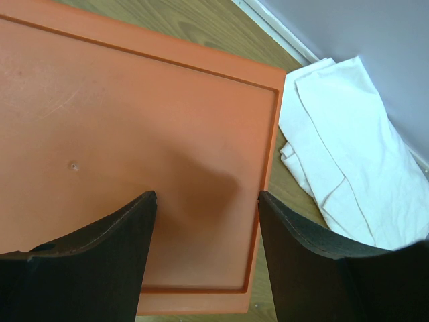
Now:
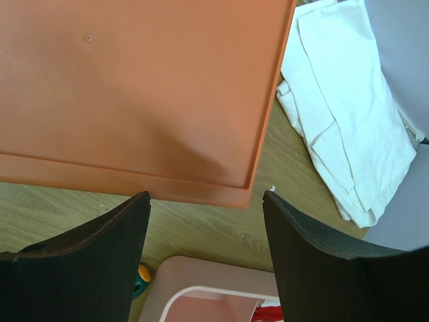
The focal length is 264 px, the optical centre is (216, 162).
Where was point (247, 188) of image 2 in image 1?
[245, 291]
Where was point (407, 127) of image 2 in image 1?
[427, 172]
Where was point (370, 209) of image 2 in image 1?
hidden
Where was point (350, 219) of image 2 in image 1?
hidden
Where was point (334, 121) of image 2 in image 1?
[344, 179]
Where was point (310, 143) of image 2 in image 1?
[320, 204]
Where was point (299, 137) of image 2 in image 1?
[309, 197]
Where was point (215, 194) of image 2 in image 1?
[211, 302]
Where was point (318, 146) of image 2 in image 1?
[330, 206]
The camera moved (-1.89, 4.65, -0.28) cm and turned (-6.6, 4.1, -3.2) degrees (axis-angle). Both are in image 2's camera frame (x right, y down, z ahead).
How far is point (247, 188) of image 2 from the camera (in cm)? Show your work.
In image 1: (245, 291)
Lens distortion: small
Corrected for the turn = (245, 291) rotated by (6.6, -4.1, 3.2) degrees = (219, 256)
Disparity in y = 256 - 188 = 68 px
Pixels from centre = 256 - 162 = 94 px
Depth = (focal length · move down - pixels from centre · move ahead) / disparity = (264 · 4.65 - 94 · (-0.28)) / 68 = (1227.6 - (-26.32)) / 68 = 1253.92 / 68 = 18.4 cm
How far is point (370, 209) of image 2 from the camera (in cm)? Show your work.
In image 1: hidden, so can't triangulate
Depth ≈ 41.9 cm
